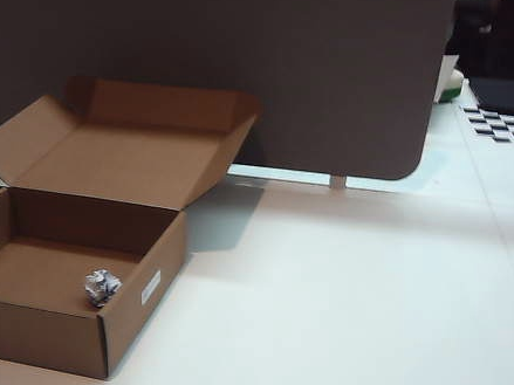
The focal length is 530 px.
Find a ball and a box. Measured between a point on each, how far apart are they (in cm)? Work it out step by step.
Ball: pixel (101, 287), depth ~ 48.7 cm
Box: pixel (14, 322), depth ~ 40.6 cm
Difference in the image plane ~ 5.0 cm
Depth difference = 48.7 - 40.6 = 8.1 cm
Total distance = sqrt(difference in the image plane**2 + depth difference**2) = sqrt(5.0**2 + 8.1**2) = 9.5 cm
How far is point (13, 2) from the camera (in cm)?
69.8
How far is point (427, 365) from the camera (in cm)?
44.5
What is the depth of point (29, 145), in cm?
63.4
